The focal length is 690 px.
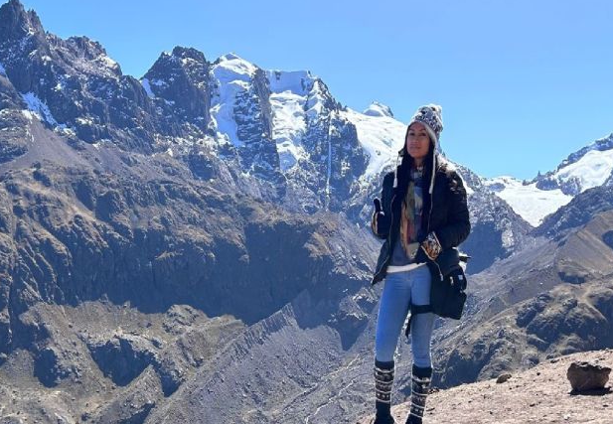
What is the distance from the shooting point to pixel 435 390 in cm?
1927

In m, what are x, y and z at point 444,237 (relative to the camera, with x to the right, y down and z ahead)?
(2.01, 0.38, 10.25)

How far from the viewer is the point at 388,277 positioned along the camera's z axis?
1067 centimetres

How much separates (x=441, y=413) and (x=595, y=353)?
21.8 ft

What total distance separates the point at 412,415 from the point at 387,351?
1.05 meters

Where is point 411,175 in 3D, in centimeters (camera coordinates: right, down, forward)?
(159, -55, 1068)

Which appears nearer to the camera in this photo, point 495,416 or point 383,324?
point 383,324

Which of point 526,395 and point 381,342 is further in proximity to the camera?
point 526,395

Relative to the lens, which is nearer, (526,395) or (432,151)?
(432,151)

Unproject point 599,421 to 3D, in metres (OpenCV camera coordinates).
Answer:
(4.48, 3.21, 10.81)

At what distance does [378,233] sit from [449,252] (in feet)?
3.81

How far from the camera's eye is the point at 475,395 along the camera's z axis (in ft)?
51.2

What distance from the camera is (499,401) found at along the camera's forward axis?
546 inches

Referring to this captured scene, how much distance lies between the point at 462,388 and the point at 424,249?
349 inches

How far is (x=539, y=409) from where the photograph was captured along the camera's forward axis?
41.1 feet

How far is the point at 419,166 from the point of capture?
10.6m

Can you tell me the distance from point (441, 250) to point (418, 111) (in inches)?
84.1

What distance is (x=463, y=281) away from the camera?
34.1 feet

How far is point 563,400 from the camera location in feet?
42.1

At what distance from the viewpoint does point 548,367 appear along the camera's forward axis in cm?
1750

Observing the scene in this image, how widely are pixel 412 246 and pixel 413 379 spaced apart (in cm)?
205
